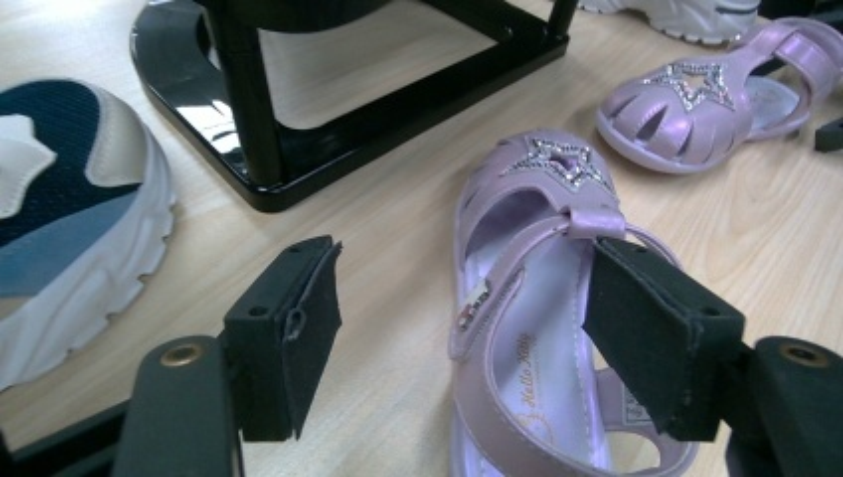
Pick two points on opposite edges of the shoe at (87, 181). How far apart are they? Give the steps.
True span ≈ 10.1 cm
Endpoints: (87, 86), (87, 340)
Span in the image = 340 − 86 = 254 px
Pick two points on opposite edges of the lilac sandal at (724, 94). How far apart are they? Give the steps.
True span ≈ 5.2 cm
Endpoints: (708, 55), (744, 139)
Span in the image = √((744 − 708)² + (139 − 55)²) = 91 px
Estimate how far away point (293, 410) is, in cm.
7.2
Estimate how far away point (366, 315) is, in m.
0.178
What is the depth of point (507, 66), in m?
0.286
